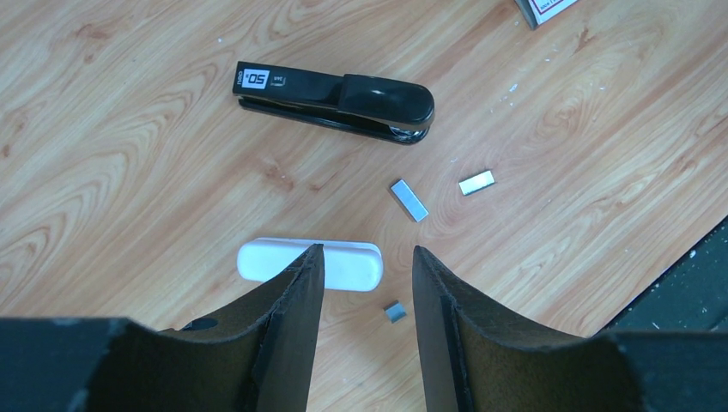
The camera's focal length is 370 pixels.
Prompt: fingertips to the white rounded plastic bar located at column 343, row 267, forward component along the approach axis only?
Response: Estimated 0.049 m.

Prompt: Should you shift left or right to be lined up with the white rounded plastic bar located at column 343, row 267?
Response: The white rounded plastic bar located at column 343, row 267? left.

